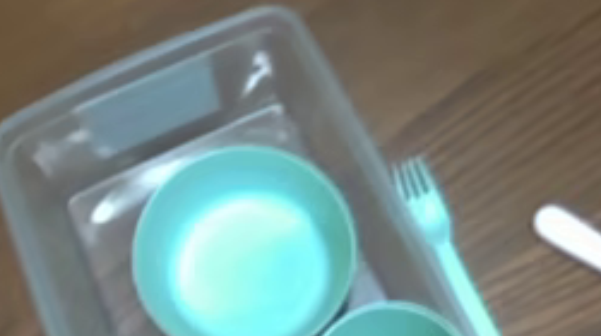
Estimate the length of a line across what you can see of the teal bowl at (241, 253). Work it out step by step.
Real size ≈ 12.2 cm
Edges: (133, 255), (356, 255)
Apparent size = 356 - 133 = 223 px
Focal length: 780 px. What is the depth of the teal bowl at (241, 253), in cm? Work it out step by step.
Distance from the camera = focal length · real size / apparent size = 780 · 12.2 / 223 = 42.7 cm
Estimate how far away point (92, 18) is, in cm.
55.2
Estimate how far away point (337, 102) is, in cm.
40.8
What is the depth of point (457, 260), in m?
0.470
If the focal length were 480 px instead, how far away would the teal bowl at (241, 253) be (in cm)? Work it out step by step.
Distance from the camera = focal length · real size / apparent size = 480 · 12.2 / 223 = 26.3 cm
